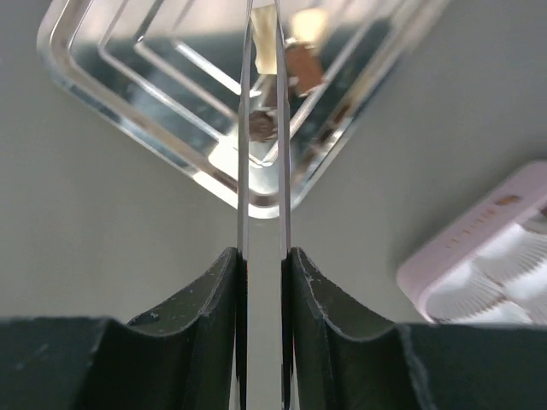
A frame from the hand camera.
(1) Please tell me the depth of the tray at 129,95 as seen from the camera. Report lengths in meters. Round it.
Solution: 0.29 meters.
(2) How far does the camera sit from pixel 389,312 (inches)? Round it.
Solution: Its depth is about 13 inches.
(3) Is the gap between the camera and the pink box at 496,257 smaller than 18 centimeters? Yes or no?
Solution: no
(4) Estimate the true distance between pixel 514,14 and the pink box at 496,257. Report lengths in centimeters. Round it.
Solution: They're about 21 centimeters apart.
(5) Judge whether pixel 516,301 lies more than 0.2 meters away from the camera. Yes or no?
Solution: yes
